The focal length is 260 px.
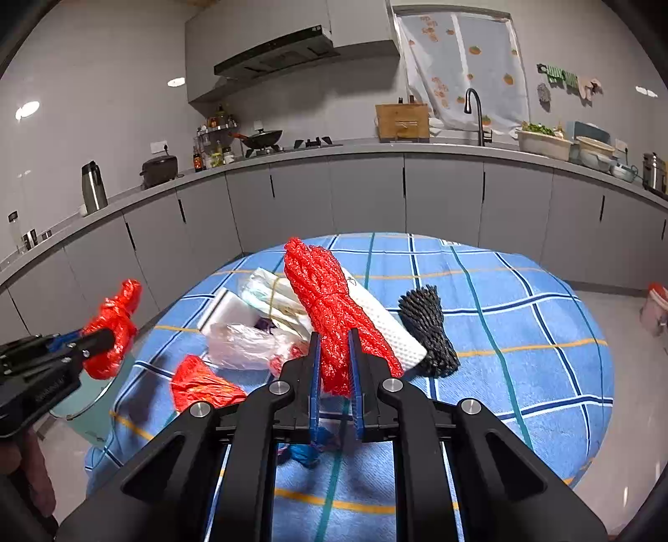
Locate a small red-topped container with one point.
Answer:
(656, 304)

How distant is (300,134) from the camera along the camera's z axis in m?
1.89

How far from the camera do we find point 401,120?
58.21 inches

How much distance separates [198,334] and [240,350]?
0.12 m

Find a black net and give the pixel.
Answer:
[425, 329]

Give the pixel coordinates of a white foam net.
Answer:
(388, 333)

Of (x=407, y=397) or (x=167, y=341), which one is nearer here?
(x=407, y=397)

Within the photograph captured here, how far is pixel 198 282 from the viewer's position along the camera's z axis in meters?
1.60

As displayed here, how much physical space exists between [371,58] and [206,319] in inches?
80.35

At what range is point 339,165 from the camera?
1364 millimetres

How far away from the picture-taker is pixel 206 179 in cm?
153.3

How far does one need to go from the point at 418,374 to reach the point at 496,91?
2068 mm

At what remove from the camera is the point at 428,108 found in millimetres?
1428

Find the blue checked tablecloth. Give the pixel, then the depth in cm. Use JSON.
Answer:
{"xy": [521, 333], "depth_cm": 23.3}

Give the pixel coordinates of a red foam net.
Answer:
[326,300]

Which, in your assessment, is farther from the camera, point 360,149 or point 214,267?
point 214,267

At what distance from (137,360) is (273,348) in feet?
0.69

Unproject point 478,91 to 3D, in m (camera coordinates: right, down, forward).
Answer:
(1.072, -1.326, 1.288)

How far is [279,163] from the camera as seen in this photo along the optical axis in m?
1.49

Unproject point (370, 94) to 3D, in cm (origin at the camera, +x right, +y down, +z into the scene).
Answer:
(29.7, -132.0, 154.7)

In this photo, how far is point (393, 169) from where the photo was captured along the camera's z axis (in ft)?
4.15

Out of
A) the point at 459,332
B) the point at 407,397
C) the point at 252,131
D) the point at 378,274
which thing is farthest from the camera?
the point at 252,131
